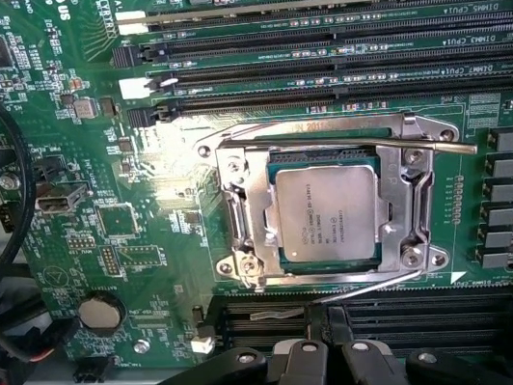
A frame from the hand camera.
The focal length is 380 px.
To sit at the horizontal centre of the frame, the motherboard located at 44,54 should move right.
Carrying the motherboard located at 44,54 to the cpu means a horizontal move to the right in the frame.
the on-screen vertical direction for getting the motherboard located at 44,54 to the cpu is down
